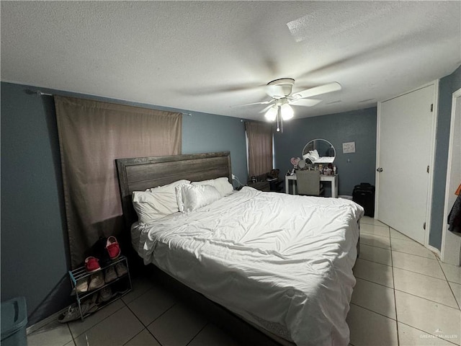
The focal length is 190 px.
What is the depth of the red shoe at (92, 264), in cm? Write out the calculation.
Edges: (91, 256), (91, 272)
True size parallel to the image plane ≈ 16.0 cm
Size in the image = 272 − 256 = 16 px
Depth = focal length × true size ÷ size in the image = 190 × 16.0 ÷ 16 = 190.0 cm
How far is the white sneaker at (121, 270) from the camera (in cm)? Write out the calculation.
Edges: (119, 262), (123, 275)
True size parallel to the image plane ≈ 15.6 cm
Size in the image = √((123 − 119)² + (275 − 262)²) = 14 px
Depth = focal length × true size ÷ size in the image = 190 × 15.6 ÷ 14 = 211.7 cm
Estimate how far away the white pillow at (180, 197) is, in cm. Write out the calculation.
Edges: (185, 183), (178, 211)
True size parallel to the image plane ≈ 38.7 cm
Size in the image = √((185 − 178)² + (211 − 183)²) = 29 px
Depth = focal length × true size ÷ size in the image = 190 × 38.7 ÷ 29 = 253.6 cm
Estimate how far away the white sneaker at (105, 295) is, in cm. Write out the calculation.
Edges: (105, 286), (105, 302)
True size parallel to the image plane ≈ 16.9 cm
Size in the image = 302 − 286 = 16 px
Depth = focal length × true size ÷ size in the image = 190 × 16.9 ÷ 16 = 200.7 cm
